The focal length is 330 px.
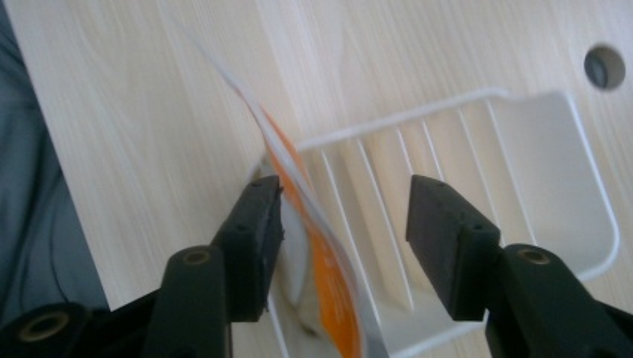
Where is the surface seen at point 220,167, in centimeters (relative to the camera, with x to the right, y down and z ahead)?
(-8.0, -1.0, 27.2)

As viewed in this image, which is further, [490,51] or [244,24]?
[490,51]

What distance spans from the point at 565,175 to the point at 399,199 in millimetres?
137

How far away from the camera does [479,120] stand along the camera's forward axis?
0.984 feet

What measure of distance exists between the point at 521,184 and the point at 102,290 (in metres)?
0.419

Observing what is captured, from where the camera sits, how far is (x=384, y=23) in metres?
0.301

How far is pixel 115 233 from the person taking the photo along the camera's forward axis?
0.846 ft

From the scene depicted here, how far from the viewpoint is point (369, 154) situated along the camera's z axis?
0.283 m

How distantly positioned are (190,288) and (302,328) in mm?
227

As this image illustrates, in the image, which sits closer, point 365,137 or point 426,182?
point 426,182

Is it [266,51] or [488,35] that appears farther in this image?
[488,35]

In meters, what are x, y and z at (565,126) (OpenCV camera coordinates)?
(0.225, -0.049, 0.290)

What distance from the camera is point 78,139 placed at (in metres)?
0.262

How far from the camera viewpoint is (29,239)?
1.015ft

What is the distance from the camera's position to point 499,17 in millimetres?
314

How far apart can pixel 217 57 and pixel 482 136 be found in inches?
9.84

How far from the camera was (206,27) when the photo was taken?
0.284m

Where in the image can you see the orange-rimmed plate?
[329, 297]
